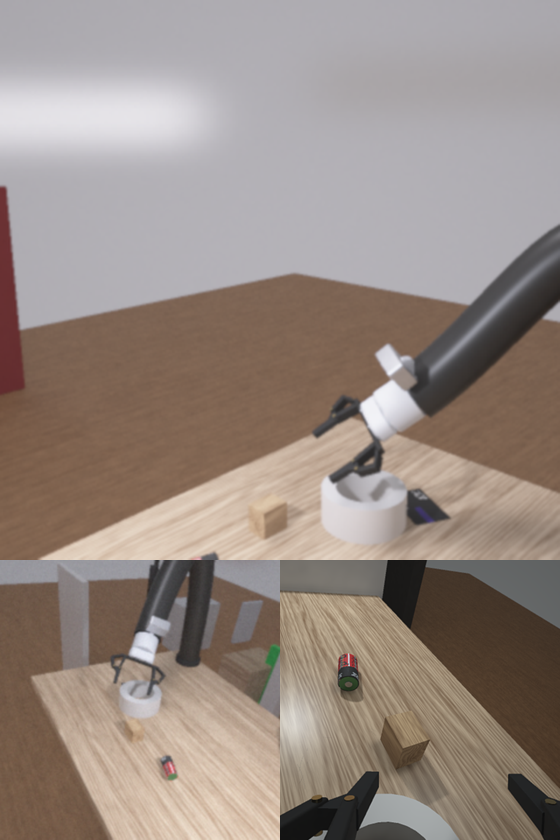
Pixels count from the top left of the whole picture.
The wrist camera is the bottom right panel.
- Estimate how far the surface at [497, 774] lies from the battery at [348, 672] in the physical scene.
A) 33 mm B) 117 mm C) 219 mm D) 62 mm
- C
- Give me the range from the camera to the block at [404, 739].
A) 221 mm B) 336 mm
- A
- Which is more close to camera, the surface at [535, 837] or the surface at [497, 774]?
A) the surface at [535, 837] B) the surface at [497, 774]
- A
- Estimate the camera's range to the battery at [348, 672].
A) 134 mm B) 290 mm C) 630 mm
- B
